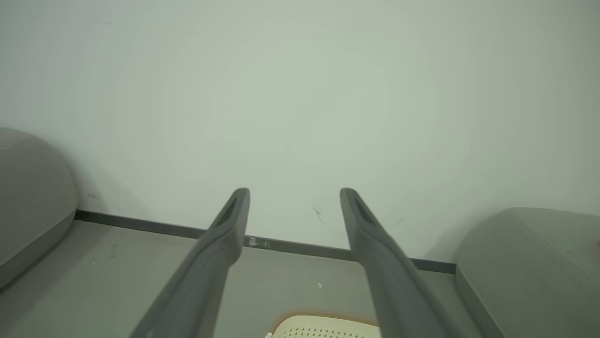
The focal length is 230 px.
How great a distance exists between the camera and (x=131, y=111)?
58.7 centimetres

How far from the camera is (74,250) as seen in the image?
2.123ft

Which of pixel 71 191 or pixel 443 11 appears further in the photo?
pixel 71 191

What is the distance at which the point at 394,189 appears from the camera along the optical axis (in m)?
0.636

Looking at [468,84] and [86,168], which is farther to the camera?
[86,168]

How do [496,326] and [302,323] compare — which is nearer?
[302,323]

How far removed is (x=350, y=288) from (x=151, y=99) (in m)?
0.745

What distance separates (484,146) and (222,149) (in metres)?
0.669

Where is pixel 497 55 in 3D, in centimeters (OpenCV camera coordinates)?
(42.1, -23.3, 47.1)

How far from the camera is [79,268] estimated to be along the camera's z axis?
60.0 centimetres

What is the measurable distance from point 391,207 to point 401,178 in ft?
0.325

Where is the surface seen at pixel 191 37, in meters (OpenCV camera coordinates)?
(-0.239, -0.279, 0.500)

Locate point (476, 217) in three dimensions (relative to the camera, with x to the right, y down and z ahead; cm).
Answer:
(51.4, 15.5, 65.9)

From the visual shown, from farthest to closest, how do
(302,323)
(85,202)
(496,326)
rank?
1. (85,202)
2. (496,326)
3. (302,323)

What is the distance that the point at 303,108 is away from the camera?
1.819ft

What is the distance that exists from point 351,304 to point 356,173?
357mm

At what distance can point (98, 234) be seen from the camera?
2.342 feet

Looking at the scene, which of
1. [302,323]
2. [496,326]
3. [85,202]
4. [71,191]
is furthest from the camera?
[85,202]

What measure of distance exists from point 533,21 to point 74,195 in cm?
123.8

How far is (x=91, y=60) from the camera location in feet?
1.749

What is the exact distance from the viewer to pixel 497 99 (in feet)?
1.680

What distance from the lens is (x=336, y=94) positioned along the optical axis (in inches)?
21.07

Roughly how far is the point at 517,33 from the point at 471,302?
0.663m
